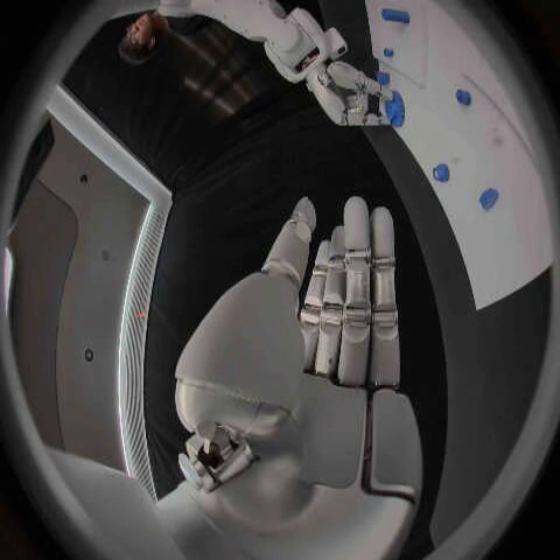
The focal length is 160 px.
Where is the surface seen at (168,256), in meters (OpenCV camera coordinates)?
(-0.962, -0.163, 1.142)

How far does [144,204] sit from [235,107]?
110.4 centimetres

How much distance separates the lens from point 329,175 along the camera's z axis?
29.88 inches

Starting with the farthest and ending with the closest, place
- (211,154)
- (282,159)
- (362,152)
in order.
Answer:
(211,154)
(282,159)
(362,152)

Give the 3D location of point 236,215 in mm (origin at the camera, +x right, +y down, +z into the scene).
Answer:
(-286, -321, 935)

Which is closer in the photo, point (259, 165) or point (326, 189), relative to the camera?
point (326, 189)

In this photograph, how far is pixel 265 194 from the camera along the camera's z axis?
2.927ft

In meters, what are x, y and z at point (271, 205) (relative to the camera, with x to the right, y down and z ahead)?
(-0.062, -0.328, 0.846)

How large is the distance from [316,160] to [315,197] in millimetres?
247

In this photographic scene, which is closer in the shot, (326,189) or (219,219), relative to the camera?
(326,189)

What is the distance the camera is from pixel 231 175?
3.658 feet

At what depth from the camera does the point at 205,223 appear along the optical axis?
3.427ft

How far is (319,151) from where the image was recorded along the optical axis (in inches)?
33.17

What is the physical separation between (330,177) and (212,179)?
3.351 ft

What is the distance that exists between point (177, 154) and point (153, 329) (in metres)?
1.322

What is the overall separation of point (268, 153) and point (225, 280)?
0.788 metres

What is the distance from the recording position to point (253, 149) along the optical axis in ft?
3.647

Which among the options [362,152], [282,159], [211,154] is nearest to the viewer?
[362,152]

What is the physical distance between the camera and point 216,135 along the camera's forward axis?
1.192 metres

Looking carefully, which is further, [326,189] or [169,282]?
[169,282]

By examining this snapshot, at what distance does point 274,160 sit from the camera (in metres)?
0.964

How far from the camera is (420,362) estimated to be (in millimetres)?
374

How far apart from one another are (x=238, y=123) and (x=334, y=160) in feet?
3.246
